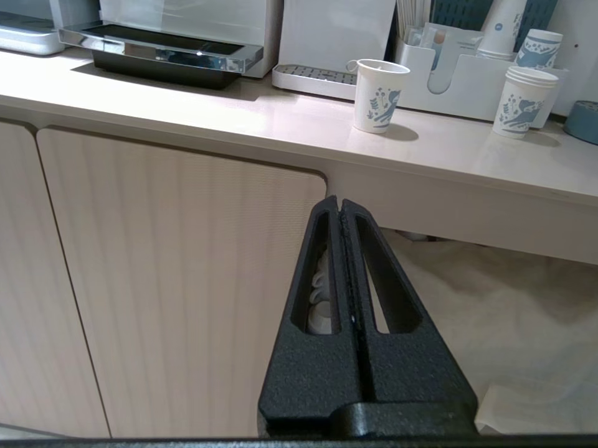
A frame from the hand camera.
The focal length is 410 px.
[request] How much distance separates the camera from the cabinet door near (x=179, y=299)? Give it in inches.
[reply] 27.5 in
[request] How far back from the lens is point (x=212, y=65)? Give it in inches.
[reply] 24.6 in
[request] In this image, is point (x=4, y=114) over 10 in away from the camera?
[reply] Yes
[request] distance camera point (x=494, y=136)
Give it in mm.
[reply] 664 mm
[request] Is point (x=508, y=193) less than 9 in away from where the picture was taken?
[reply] No
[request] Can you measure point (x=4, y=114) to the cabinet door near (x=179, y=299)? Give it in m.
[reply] 0.370 m
